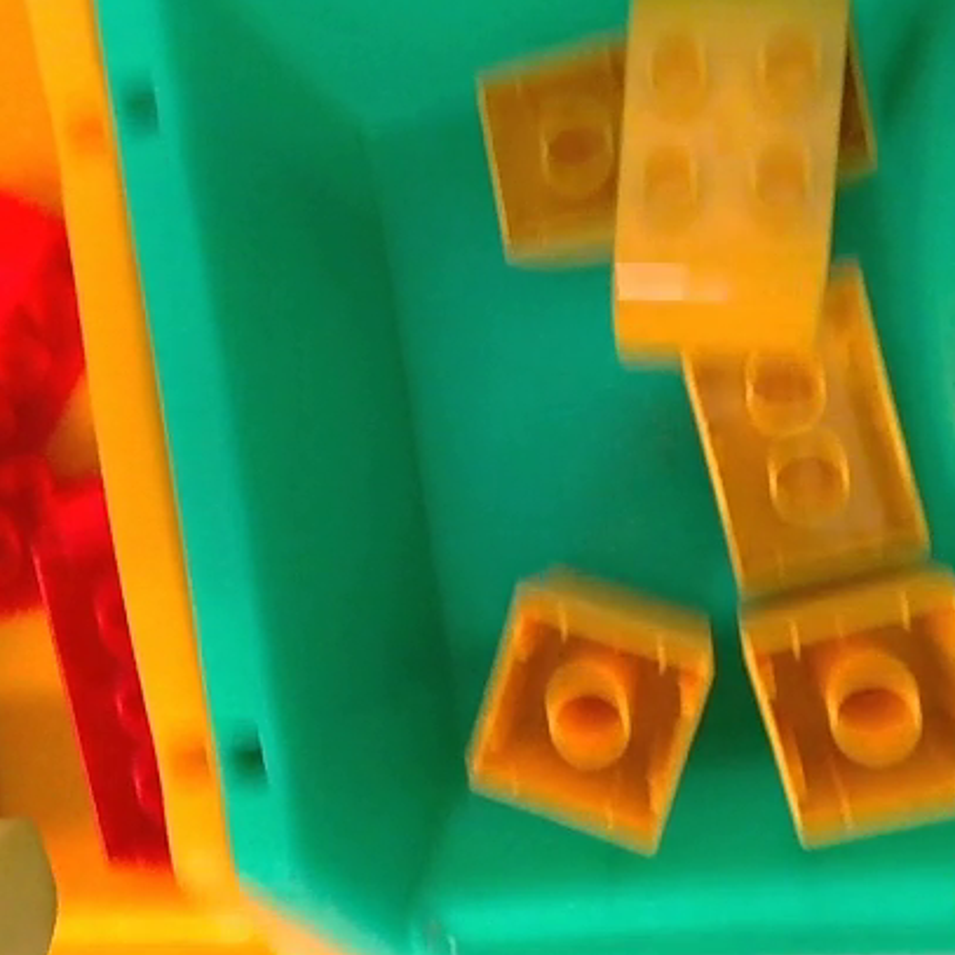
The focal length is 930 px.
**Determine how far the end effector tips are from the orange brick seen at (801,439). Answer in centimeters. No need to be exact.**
10 cm.

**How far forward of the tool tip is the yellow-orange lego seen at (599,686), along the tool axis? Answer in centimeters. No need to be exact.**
5 cm.

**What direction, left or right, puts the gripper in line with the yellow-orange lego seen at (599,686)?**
Right.

